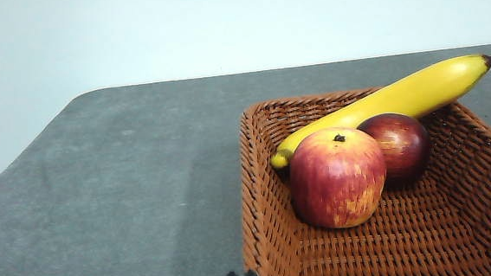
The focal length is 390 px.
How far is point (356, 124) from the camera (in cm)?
34.8
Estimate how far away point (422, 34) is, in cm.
67.8
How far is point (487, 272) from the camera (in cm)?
25.7
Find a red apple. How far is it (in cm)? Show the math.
Pixel: (338, 165)
Endpoints: (337, 128), (337, 227)
Span in the image = 227 - 128 = 99 px
Physical span: about 7.4 cm
Distance = focal length * physical span / span in the image = 390 * 7.4 / 99 = 29.2 cm
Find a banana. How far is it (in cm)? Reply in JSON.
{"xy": [432, 87], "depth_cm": 33.6}
